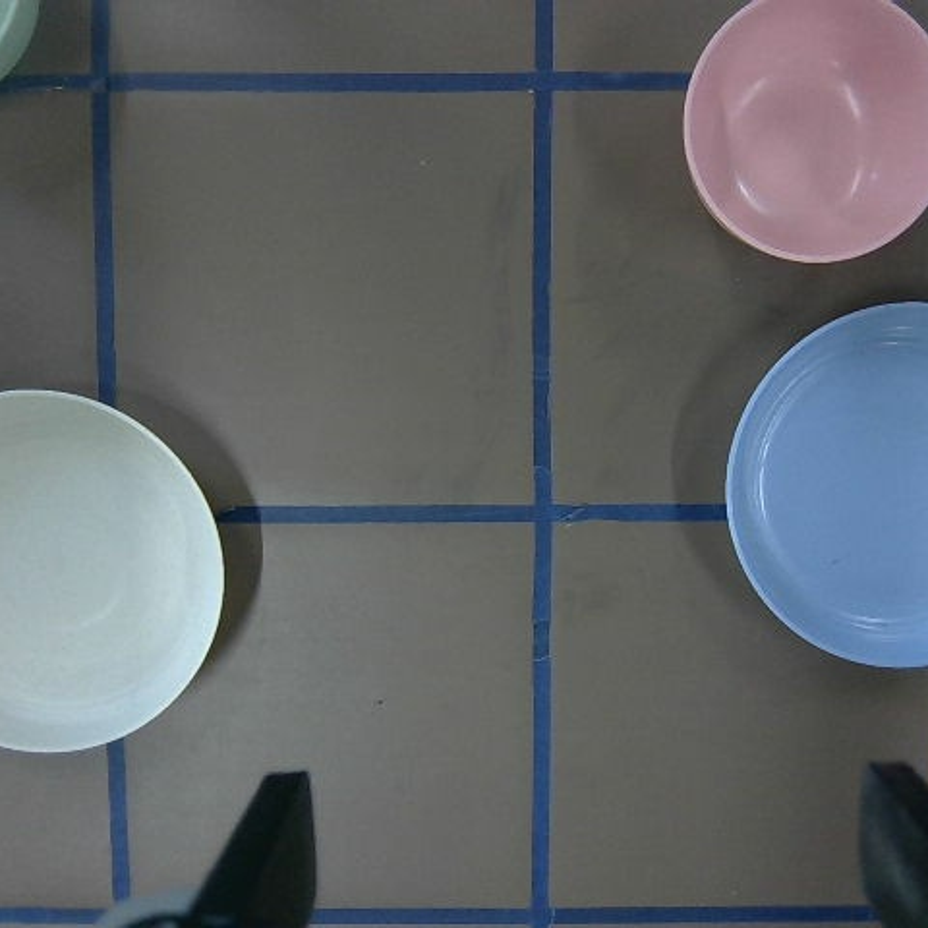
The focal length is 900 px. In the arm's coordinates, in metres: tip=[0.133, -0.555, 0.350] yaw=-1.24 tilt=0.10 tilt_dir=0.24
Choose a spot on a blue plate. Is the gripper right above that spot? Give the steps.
Blue plate: pixel (907, 478)
Spot straight below the gripper: (532, 557)
Gap right in the picture: about 0.214 m
Gap up in the picture: about 0.041 m
Picture right, in the arm's axes = (cos(yaw), sin(yaw)) = (cos(-1.24), sin(-1.24)) = (0.325, -0.946)
Picture up, in the arm's axes = (-sin(yaw), cos(yaw)) = (0.946, 0.325)
Move = gap right * picture right + gap up * picture up = 0.214 * (0.325, -0.946) + 0.041 * (0.946, 0.325) = (0.108, -0.189) m
Goal = tip + move = (0.133, -0.555) + (0.108, -0.189) = (0.241, -0.744) m
Length of the move = sqrt(0.108^2 + (-0.189)^2) = 0.218 m
Lined up (within 0.02 m)? 0.218 >= 0.02, so no
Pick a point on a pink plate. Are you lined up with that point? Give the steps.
Pink plate: pixel (822, 115)
Spot straight below the gripper: (532, 557)
Gap right in the picture: about 0.163 m
Gap up in the picture: about 0.241 m
Picture right, in the arm's axes = (cos(yaw), sin(yaw)) = (cos(-1.24), sin(-1.24)) = (0.325, -0.946)
Picture up, in the arm's axes = (-sin(yaw), cos(yaw)) = (0.946, 0.325)
Move = gap right * picture right + gap up * picture up = 0.163 * (0.325, -0.946) + 0.241 * (0.946, 0.325) = (0.281, -0.076) m
Goal = tip + move = (0.133, -0.555) + (0.281, -0.076) = (0.414, -0.631) m
Length of the move = sqrt(0.281^2 + (-0.076)^2) = 0.291 m
Lined up (within 0.02 m)? 0.291 >= 0.02, so no
